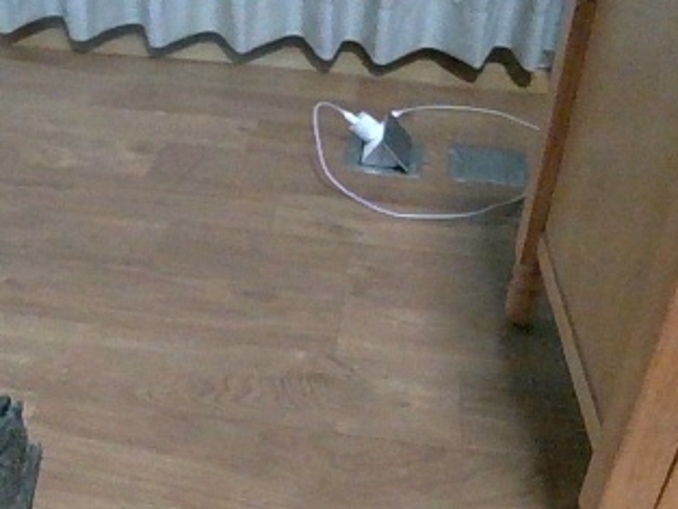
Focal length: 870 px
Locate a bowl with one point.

No bowl in view

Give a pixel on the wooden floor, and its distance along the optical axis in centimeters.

33,291, 100.4 cm

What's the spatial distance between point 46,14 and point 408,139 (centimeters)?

76.4 cm

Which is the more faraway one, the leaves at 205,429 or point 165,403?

Not in the image

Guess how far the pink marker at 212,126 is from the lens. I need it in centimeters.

Not in view

